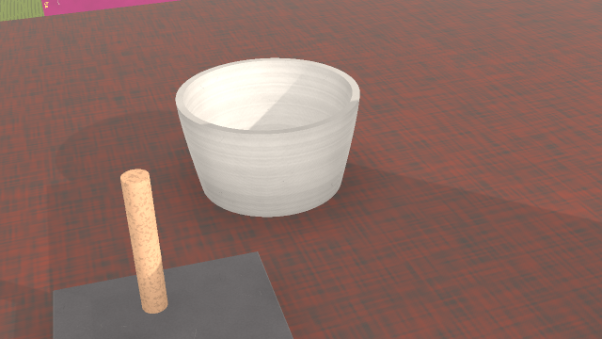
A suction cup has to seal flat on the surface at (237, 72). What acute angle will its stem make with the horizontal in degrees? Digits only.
6
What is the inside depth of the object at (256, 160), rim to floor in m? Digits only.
0.05
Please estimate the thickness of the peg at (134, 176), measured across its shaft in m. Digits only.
0.01
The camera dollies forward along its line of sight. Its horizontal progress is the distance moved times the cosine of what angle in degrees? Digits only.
30
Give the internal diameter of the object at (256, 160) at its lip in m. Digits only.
0.10
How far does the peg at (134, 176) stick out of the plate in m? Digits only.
0.07
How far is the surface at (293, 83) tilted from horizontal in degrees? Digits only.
82
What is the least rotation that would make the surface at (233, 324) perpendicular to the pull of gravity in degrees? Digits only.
0
